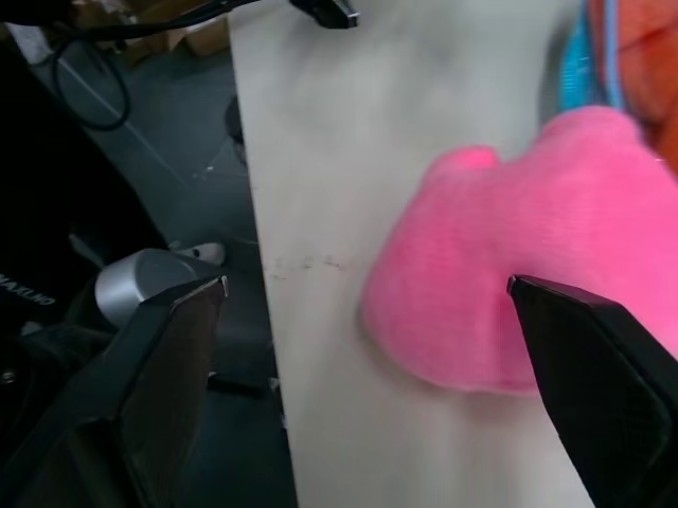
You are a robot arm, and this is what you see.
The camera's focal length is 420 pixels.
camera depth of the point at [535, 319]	0.09 m
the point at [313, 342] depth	0.18 m
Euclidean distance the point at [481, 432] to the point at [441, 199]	0.08 m
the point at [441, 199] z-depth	0.13 m
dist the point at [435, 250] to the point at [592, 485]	0.07 m
